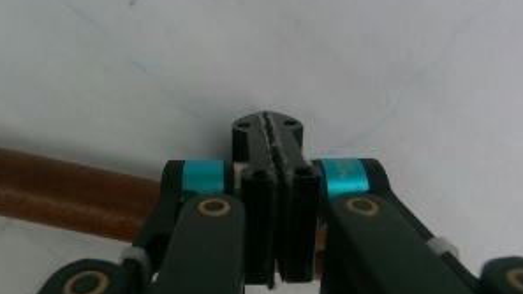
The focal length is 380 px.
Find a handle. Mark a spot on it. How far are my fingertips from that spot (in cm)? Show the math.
Where the fingertips would meet: at (254, 153), depth ≈ 11.2 cm
Handle: at (48, 189), depth ≈ 10.0 cm
Forward = object depth - fingertip depth = 10.0 - 11.2 = -1.2 cm
Right of the fingertips ≈ -5.5 cm
Down from the fingertips ≈ 0.9 cm
Straight-line distance = √(forward² + right² + down²) = √((-1.2)² + (-5.5)² + 0.9²) = 5.7 cm
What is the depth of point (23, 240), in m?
0.115
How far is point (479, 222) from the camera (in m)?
0.123
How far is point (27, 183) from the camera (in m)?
0.100
